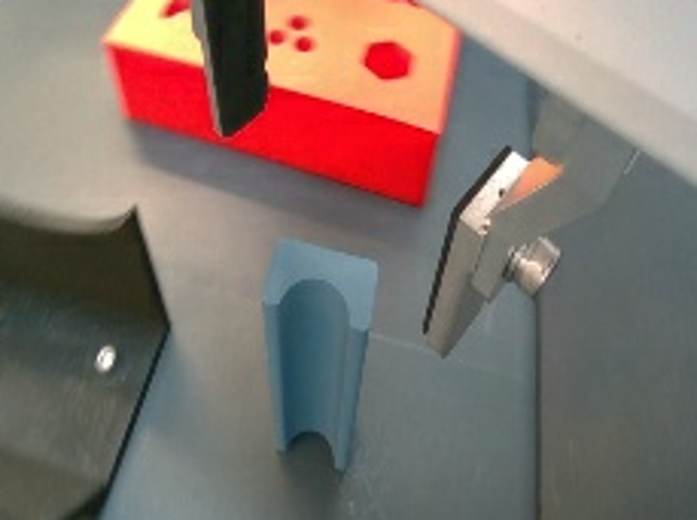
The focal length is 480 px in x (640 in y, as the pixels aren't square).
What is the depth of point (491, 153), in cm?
34.6
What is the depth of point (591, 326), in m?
0.246
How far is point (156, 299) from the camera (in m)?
0.256
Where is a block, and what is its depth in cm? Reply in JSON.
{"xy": [318, 305], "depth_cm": 17.9}
